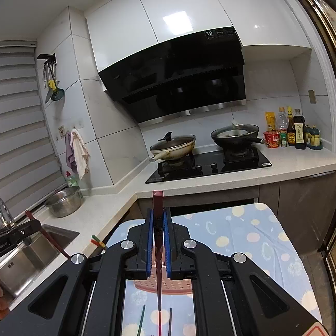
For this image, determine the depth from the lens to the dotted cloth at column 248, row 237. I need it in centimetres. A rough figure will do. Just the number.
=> 45
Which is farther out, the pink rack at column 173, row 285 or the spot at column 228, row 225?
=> spot at column 228, row 225
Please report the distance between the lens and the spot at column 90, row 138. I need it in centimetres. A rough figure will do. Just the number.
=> 87
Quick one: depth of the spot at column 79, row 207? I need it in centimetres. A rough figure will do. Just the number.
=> 88
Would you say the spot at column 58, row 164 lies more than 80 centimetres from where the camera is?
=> Yes.
